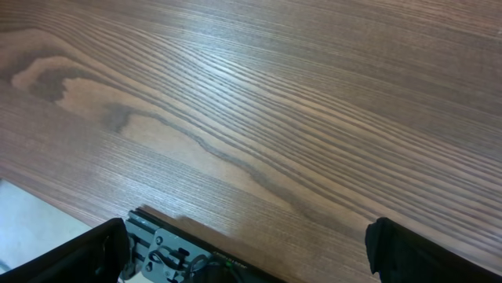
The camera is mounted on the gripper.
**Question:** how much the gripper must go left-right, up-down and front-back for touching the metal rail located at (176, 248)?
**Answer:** 9.4cm left, 18.8cm down and 15.7cm forward, gripper frame.

